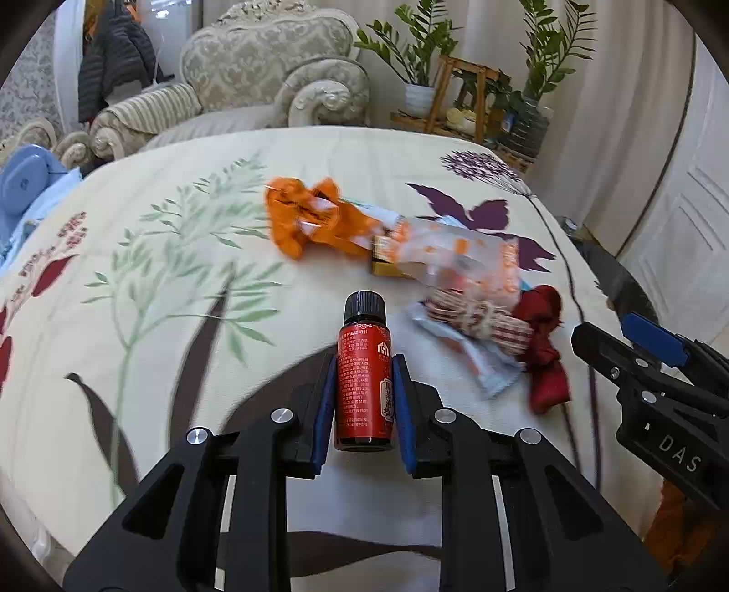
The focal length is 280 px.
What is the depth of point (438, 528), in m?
0.084
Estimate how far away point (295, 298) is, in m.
0.158
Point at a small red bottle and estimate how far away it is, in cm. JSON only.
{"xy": [365, 387], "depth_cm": 9.9}
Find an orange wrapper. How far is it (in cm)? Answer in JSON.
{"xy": [315, 219], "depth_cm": 15.9}
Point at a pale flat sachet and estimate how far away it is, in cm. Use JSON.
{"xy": [474, 360], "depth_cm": 12.7}
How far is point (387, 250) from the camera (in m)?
0.151
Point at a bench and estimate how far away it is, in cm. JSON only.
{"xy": [192, 319], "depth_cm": 14.2}
